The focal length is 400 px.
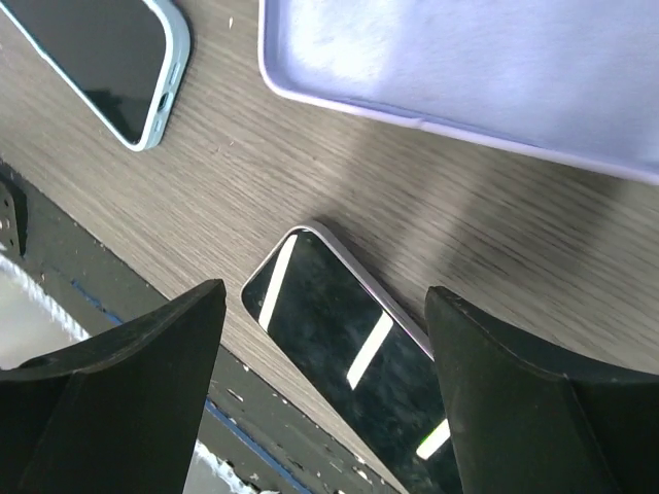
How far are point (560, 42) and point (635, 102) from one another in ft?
0.09

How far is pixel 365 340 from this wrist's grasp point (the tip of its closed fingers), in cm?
3.9

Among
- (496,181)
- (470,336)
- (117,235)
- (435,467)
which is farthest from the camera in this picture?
(117,235)

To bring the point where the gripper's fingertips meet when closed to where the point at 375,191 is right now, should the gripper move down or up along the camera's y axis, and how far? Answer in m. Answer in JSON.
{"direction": "up", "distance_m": 0.039}

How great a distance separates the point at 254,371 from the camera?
9.50 inches

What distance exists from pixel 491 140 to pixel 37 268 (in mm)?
383

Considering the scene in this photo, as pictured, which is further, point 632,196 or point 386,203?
point 386,203

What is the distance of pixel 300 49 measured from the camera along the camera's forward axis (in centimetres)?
15.0

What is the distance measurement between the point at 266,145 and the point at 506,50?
0.329ft

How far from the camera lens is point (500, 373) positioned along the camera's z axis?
0.09 m

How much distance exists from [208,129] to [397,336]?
0.422ft

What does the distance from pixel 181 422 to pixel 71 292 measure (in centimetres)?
28.0

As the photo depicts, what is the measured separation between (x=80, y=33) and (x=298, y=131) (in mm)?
127

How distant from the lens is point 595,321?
0.437 feet

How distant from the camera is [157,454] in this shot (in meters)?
0.09

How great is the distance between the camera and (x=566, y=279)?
5.23 inches

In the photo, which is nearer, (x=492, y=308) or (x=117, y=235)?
(x=492, y=308)

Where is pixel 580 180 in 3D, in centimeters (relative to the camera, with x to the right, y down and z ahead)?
(7.6, -2.0, 12.1)

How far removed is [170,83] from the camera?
181 mm

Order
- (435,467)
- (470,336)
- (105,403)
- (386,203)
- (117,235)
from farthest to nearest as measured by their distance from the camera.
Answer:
(117,235) → (435,467) → (386,203) → (470,336) → (105,403)

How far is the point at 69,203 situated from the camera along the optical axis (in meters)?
0.28

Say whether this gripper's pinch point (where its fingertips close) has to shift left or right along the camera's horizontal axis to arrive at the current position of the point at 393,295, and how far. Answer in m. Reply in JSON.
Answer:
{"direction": "right", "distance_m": 0.029}

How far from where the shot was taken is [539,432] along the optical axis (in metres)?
0.07

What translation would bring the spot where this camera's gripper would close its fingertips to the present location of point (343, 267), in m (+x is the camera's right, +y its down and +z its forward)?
(0.008, -0.009, 0.018)

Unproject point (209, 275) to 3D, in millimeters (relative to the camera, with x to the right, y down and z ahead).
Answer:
(-69, 16, 231)

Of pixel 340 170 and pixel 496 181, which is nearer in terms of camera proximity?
pixel 496 181

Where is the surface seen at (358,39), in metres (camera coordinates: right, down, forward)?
(0.010, -0.072, 0.139)
